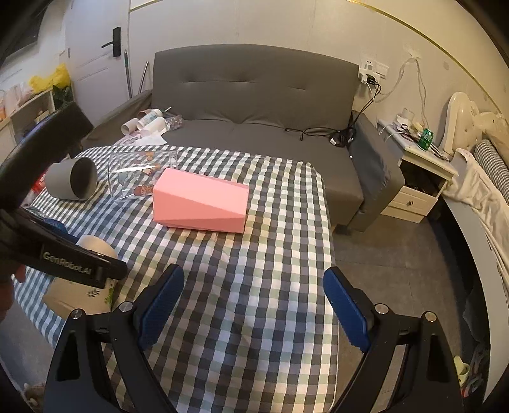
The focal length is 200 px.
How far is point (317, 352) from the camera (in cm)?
13.5
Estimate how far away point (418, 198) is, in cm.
85.2
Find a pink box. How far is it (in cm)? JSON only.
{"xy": [188, 199], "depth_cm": 18.1}
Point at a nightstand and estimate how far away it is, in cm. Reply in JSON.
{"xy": [405, 204], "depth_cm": 90.5}
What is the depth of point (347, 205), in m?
0.68
